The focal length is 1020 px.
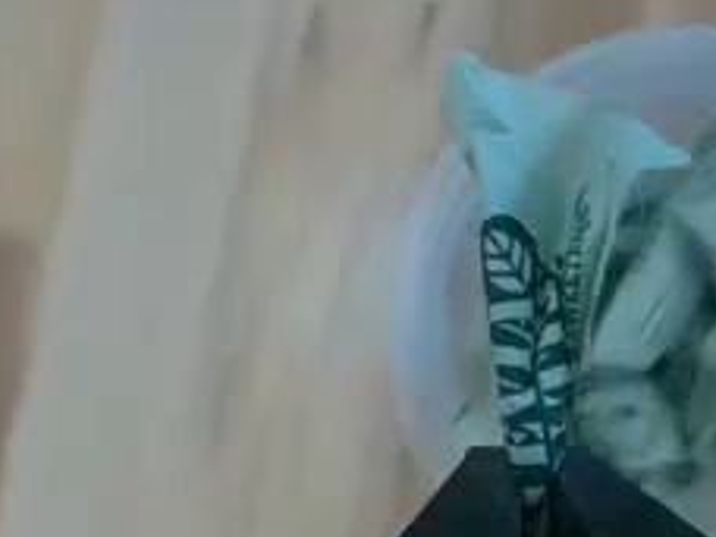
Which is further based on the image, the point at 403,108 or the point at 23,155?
the point at 23,155

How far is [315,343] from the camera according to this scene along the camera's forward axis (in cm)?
24.6

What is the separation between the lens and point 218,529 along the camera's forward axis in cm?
25.0

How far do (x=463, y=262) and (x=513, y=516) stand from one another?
10.5cm

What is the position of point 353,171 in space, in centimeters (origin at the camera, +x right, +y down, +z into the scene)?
(-0.1, -2.3, 24.6)

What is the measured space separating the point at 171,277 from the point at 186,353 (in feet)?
0.062

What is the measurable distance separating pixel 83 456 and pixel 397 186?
0.339ft

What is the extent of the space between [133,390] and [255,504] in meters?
0.041

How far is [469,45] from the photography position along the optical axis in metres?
0.241

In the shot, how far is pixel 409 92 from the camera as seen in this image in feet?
0.800

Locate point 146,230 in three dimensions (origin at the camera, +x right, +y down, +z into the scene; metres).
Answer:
(-0.052, -0.009, 0.257)

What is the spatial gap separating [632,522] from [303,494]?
17.0 centimetres

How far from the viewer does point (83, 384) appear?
25.9cm

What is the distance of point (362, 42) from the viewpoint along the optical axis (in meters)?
0.247

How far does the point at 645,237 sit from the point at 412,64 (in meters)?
0.089

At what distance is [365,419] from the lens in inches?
9.57

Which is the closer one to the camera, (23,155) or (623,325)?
(623,325)

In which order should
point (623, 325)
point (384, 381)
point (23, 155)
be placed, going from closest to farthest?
point (623, 325) → point (384, 381) → point (23, 155)

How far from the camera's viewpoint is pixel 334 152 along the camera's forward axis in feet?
0.811

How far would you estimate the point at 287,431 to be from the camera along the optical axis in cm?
24.7

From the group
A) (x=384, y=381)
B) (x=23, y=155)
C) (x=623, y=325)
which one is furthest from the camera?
(x=23, y=155)

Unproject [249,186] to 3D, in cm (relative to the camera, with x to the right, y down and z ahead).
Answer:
(-2.6, -2.0, 25.2)

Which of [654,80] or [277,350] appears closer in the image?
[654,80]
